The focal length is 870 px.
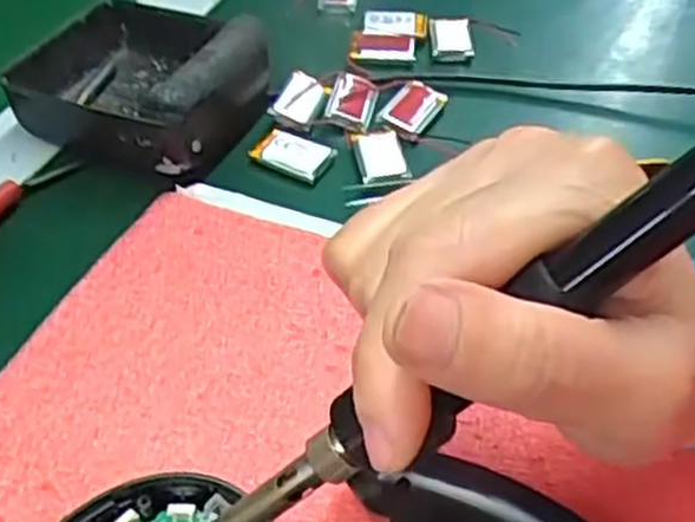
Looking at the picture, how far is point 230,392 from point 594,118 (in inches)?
8.79

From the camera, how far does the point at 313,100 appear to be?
390 mm

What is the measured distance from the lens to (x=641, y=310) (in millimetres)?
173

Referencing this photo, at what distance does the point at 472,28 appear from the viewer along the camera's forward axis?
426 mm

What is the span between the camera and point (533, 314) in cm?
15.4

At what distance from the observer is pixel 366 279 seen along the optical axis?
0.185m

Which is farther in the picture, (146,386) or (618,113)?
(618,113)

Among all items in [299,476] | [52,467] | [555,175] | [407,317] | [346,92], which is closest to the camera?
[407,317]

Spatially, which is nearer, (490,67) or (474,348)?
(474,348)

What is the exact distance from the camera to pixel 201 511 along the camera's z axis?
0.229m

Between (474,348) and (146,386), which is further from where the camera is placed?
(146,386)

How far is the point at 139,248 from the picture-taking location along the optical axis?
319 millimetres

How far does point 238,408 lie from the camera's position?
273 mm

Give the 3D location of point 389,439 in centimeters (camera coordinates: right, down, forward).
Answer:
(0.8, 3.4, 16.5)

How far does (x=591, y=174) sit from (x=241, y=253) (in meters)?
0.168

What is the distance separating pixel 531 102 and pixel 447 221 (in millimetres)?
252

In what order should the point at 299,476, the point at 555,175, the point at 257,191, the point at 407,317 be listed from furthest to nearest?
the point at 257,191
the point at 299,476
the point at 555,175
the point at 407,317

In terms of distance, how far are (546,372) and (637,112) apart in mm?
278

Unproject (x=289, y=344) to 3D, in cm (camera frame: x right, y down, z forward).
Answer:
(-1.9, 2.8, 29.0)

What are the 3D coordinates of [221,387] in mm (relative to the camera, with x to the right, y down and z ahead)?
(-41, 41, 278)

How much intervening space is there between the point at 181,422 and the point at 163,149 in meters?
0.118

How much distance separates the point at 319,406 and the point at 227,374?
33 mm

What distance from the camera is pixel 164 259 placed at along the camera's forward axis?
1.036 feet
